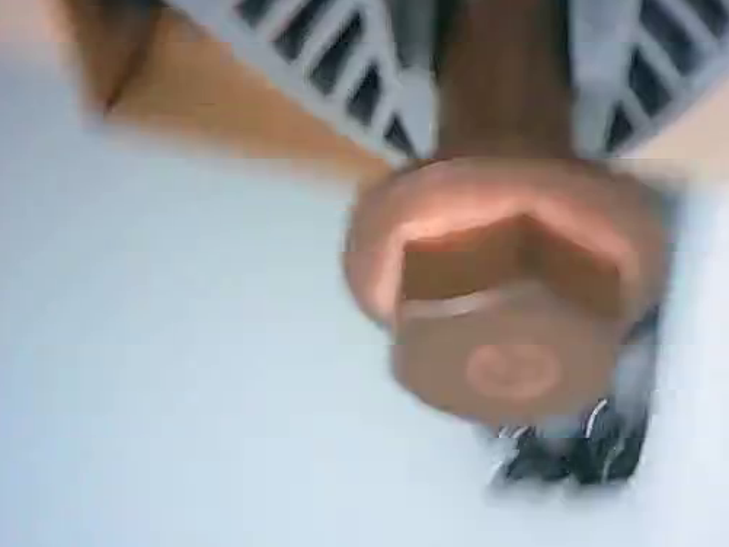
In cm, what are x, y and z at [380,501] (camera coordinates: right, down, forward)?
(1.0, 13.7, 39.1)

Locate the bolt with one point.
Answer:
[510, 300]

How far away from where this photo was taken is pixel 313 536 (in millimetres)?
385

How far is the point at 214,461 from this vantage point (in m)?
0.385

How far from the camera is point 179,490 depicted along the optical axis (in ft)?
1.264

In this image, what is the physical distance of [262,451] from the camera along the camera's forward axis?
38.5cm

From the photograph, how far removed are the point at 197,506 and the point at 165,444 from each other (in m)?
0.042

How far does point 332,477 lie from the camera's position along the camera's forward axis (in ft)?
1.272

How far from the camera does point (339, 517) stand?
1.273ft

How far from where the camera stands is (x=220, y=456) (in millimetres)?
385

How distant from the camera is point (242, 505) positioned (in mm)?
386

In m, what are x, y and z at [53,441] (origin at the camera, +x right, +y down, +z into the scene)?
(-0.188, 0.101, 0.387)

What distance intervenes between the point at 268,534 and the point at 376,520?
0.065 m
